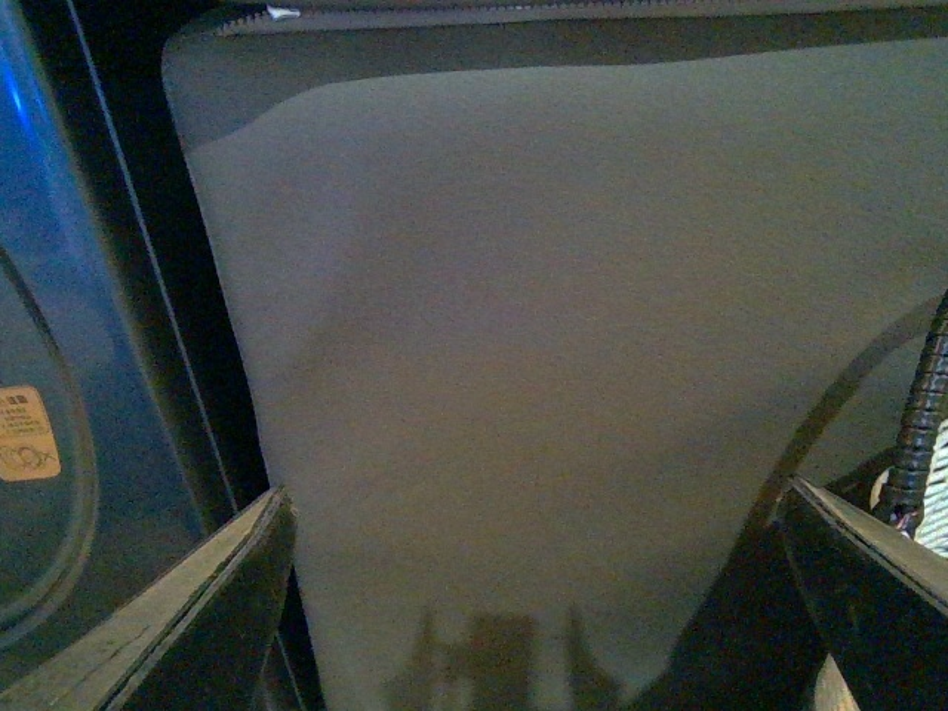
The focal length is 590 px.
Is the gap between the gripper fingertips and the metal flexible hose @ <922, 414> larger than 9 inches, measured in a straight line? nope
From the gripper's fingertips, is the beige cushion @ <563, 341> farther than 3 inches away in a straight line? yep
